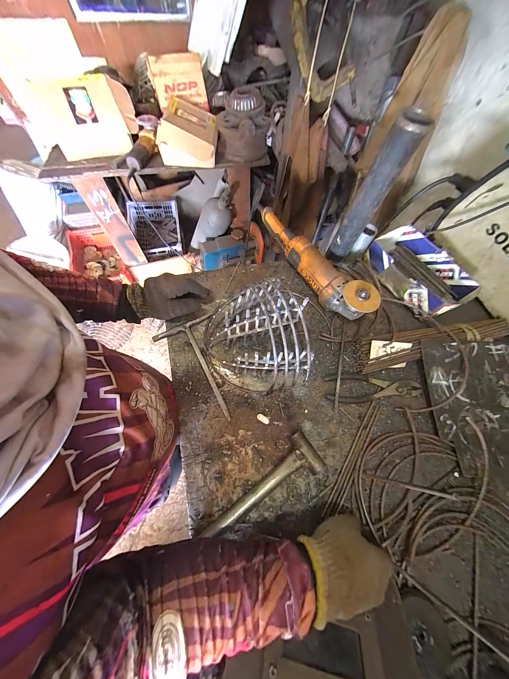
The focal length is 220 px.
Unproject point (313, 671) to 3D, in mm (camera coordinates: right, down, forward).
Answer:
(66, 372, 245)

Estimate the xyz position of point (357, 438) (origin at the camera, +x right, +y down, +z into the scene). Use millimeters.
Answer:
(193, 187, 412)

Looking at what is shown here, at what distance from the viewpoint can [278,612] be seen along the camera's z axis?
227 mm

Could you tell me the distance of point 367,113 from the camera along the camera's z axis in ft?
3.326

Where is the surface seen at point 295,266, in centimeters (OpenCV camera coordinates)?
(10.2, -18.0, 53.9)

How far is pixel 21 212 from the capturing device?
125.9cm

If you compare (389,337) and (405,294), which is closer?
(389,337)

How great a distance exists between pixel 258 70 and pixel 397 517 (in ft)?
6.573

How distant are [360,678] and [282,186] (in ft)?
3.974

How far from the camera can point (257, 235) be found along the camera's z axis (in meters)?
1.265

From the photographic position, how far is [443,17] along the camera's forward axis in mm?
511

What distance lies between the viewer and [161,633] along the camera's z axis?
0.690ft

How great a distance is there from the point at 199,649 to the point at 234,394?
0.959 ft

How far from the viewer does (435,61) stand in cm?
55.8

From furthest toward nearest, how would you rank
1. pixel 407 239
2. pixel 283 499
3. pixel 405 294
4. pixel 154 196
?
1. pixel 154 196
2. pixel 407 239
3. pixel 405 294
4. pixel 283 499

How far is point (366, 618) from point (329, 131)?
161.4cm

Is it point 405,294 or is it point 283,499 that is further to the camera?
point 405,294

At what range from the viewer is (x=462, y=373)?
1.453 feet

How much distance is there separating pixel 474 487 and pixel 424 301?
0.360m

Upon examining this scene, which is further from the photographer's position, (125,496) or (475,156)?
(475,156)

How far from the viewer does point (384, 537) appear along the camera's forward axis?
0.345m

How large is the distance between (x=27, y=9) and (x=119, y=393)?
210.4 cm

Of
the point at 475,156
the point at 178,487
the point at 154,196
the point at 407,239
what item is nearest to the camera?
the point at 407,239
